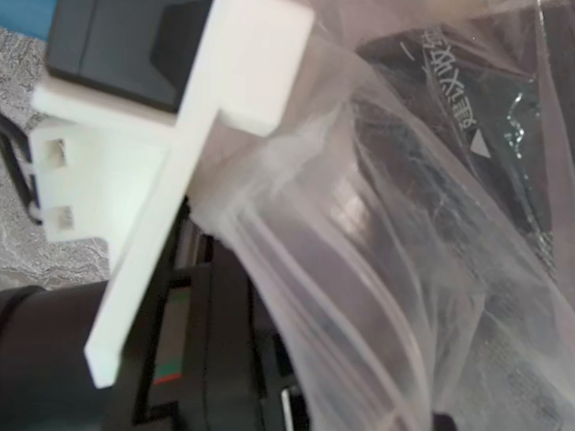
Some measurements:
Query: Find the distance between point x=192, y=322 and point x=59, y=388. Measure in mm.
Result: 33 mm
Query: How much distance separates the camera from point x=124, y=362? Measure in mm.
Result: 133 mm
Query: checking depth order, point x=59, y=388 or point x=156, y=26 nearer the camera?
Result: point x=156, y=26
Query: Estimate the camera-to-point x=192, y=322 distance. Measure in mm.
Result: 139 mm
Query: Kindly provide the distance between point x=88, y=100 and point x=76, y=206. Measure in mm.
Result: 29 mm
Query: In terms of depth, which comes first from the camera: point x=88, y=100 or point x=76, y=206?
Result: point x=88, y=100
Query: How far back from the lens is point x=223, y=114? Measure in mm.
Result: 118 mm
